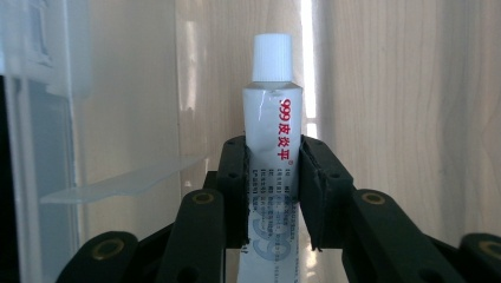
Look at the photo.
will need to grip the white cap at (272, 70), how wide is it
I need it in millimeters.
About 13 millimeters.

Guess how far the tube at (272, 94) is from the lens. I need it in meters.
About 0.085 meters.

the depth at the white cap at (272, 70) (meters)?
About 0.089 meters.

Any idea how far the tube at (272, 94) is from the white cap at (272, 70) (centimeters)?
About 1.0 centimeters.

